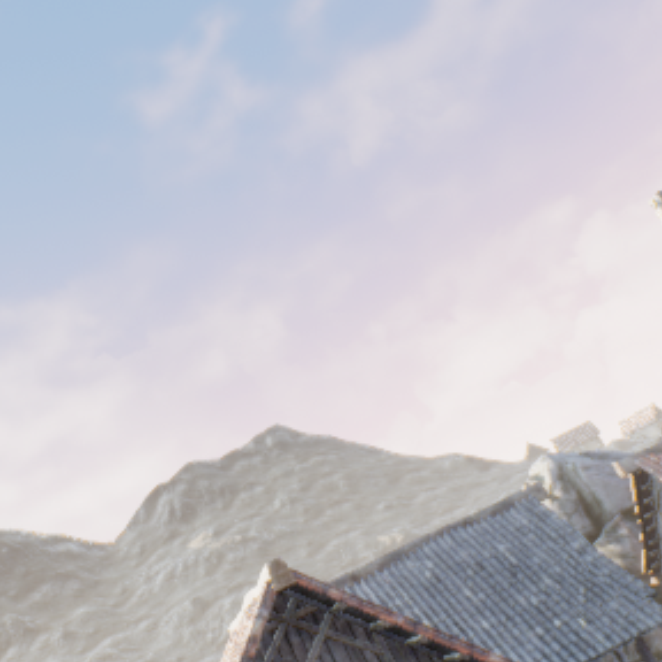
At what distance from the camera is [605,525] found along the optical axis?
26436 mm

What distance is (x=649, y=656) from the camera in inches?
614

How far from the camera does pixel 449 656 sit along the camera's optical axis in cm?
915

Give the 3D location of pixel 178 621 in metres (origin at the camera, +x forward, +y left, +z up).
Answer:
(79.01, 17.31, -31.57)

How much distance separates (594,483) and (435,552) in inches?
478

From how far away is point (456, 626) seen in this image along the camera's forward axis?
1527 centimetres

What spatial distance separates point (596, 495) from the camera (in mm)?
26978

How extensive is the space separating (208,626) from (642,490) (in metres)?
64.8

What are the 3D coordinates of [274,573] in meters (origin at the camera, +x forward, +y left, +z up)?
(8.72, 0.76, -2.84)

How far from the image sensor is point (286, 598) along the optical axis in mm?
9277

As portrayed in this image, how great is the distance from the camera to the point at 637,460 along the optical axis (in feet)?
65.6

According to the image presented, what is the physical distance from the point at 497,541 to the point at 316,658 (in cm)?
884

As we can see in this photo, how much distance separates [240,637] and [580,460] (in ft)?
68.1

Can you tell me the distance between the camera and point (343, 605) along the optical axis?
28.8ft

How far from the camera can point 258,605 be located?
8.58 m

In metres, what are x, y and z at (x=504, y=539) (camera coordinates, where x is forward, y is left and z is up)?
(17.11, -3.50, -4.50)

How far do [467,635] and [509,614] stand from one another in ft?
3.12
